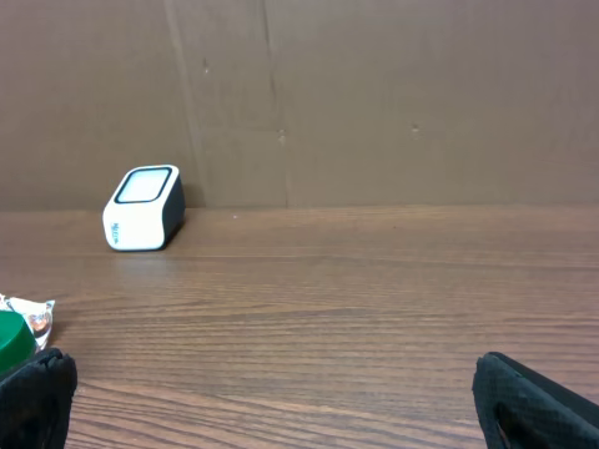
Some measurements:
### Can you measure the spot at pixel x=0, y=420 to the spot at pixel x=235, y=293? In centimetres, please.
38.4

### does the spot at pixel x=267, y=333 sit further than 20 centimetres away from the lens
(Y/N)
Y.

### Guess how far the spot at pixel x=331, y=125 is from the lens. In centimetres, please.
58.8

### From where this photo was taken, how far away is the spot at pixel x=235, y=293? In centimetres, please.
45.0

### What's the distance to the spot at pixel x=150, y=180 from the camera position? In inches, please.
23.3

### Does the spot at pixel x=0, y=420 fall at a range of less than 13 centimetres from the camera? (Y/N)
Y.

